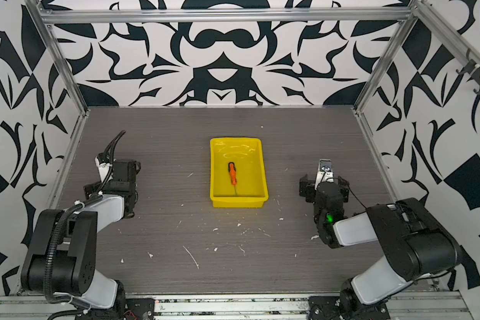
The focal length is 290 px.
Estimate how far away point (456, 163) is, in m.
0.77
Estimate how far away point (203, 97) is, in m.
1.25
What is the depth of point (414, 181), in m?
0.95
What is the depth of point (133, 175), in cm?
78.4
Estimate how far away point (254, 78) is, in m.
1.18
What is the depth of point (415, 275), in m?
0.46
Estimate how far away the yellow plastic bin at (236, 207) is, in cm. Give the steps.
Physical size ≈ 15.9 cm
Opposite edges: (212, 206), (261, 208)
Apparent size = √((261 − 212)² + (208 − 206)²) = 49 px
Distance = focal length × physical size / apparent size = 290 × 15.9 / 49 = 94.1 cm
